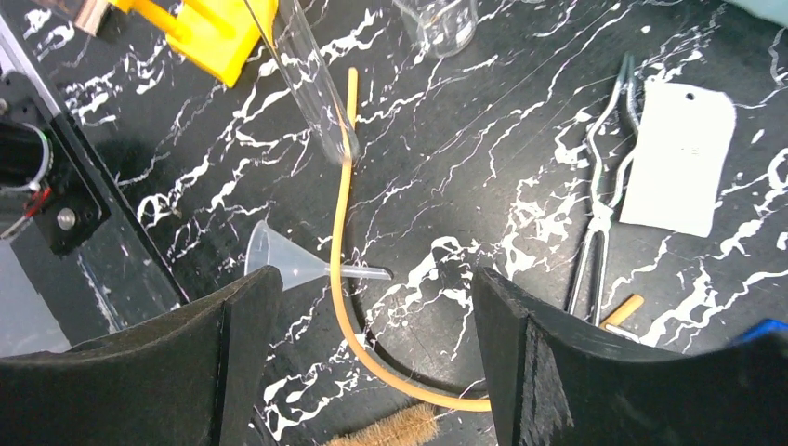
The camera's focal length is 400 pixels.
Input: In a horizontally mirrored copy of this shot, the white card at x=688, y=121 sits on which side of the brown bristle brush at x=409, y=427, left or right? Answer in JSON.
Output: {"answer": "left"}
Input: Wiping the photo from its right edge toward its left edge, which gets reached sooner, the brown bristle brush at x=409, y=427 or the white card at x=688, y=121? Answer in JSON.
Output: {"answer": "the white card"}
Input: If this image loads line by line from the top down, which of the white card at x=688, y=121 or the brown bristle brush at x=409, y=427 appears on screen first? Answer in JSON.
Output: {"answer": "the white card"}
